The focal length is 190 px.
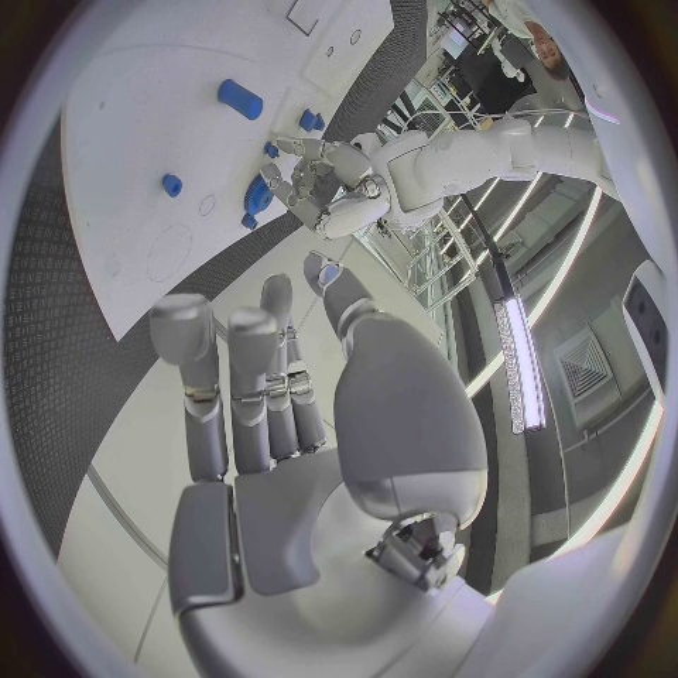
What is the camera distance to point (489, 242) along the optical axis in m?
0.54

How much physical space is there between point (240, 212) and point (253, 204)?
0.03 m

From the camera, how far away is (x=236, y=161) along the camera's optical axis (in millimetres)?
172

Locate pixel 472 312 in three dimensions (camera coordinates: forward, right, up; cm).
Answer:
(231.2, 204.6, 29.6)

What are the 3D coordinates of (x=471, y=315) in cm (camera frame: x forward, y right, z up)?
(230.2, 200.7, 26.0)

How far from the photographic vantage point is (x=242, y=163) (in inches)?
7.18

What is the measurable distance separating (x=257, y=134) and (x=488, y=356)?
2618mm

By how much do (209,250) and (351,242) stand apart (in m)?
1.09

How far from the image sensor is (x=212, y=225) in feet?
0.70

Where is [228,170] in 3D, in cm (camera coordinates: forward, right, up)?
(17.0, -12.2, 15.8)

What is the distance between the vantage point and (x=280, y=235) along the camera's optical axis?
1.691 ft

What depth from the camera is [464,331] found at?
2.27 metres

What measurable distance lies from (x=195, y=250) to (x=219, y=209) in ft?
0.18

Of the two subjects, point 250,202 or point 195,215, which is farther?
point 250,202

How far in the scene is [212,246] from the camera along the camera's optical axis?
0.798 feet

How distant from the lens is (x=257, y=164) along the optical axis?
20.9cm

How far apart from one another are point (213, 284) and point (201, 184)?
0.20 metres

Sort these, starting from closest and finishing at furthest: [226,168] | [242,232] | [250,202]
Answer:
[226,168]
[250,202]
[242,232]

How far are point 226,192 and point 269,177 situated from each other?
0.199 ft

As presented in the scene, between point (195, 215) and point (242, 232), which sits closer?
point (195, 215)

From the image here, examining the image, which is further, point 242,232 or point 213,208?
point 242,232

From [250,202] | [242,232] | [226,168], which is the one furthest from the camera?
[242,232]

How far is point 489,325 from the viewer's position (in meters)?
1.94
